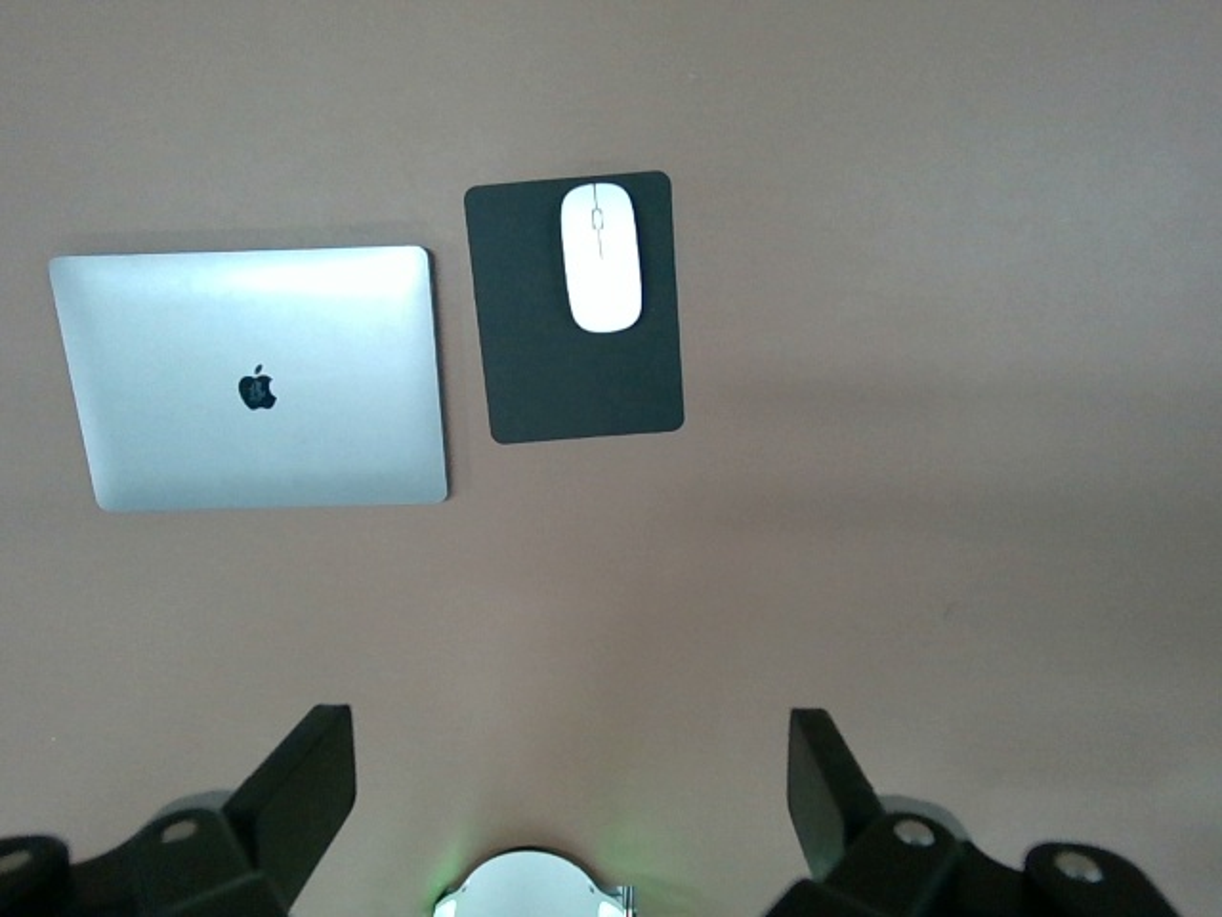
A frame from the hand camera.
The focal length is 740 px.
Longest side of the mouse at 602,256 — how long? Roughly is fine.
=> 11 centimeters.
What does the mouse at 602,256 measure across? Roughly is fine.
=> 6 centimeters.
